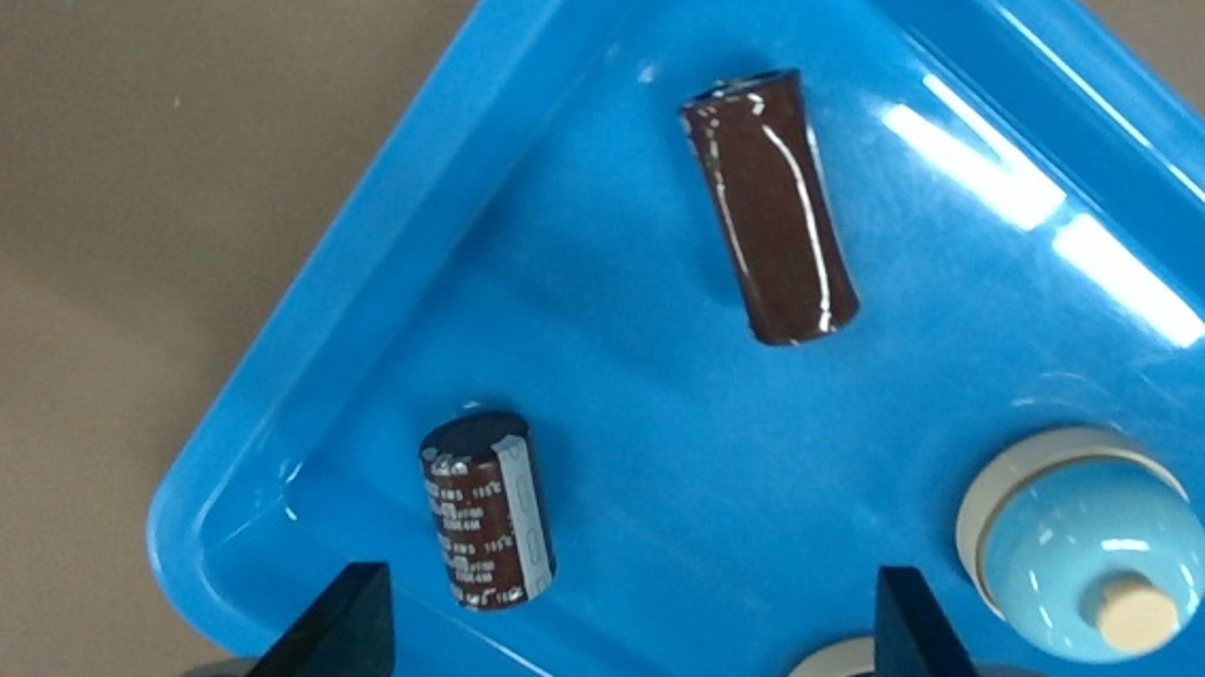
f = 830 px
Q1. What is the camera-frame offset (left/right, up/down, forward/back) of the blue tray at (1063, 249) relative to the dark brown capacitor at (478, 459)?
A1. right by 15 cm, up by 5 cm, forward by 1 cm

Q2. Is the measured width of the dark brown capacitor below 6.4 cm? Return a boolean.
A2. true

